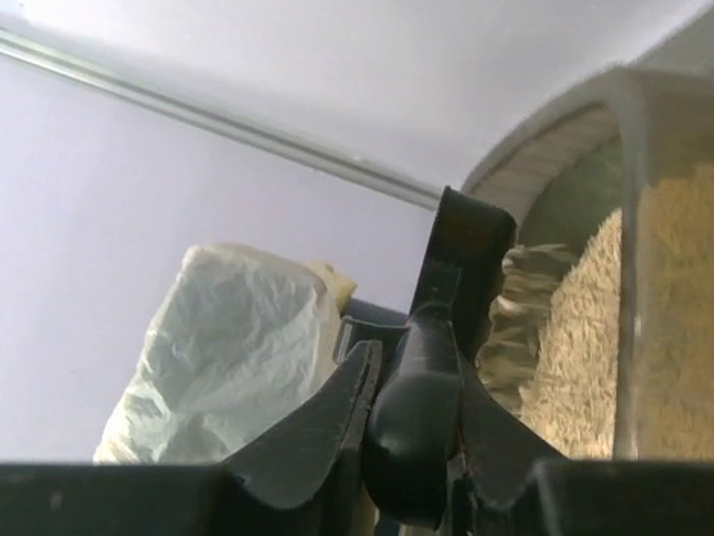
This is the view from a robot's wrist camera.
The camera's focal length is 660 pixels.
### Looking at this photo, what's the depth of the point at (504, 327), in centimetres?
41.2 centimetres.

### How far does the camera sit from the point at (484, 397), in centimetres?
10.6 centimetres.

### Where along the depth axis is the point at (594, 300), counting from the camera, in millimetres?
384 millimetres.

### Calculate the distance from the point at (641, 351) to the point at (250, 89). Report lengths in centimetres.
74.6 centimetres.

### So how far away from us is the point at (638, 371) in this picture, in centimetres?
17.9 centimetres.

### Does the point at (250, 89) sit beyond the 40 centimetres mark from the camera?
Yes.

